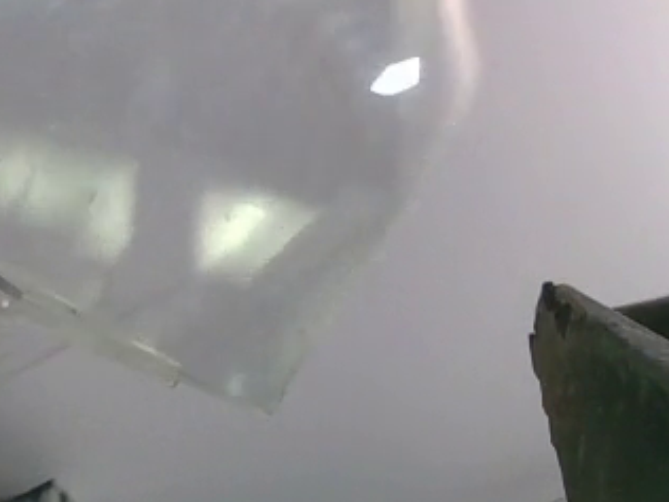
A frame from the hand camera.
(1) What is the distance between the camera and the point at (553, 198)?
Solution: ~63.9 cm
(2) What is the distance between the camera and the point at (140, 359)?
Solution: ~61.5 cm
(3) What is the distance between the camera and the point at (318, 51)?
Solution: ~53.2 cm
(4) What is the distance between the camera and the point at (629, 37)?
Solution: ~58.5 cm
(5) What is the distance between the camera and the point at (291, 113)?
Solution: ~54.6 cm
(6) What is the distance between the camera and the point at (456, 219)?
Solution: ~63.0 cm
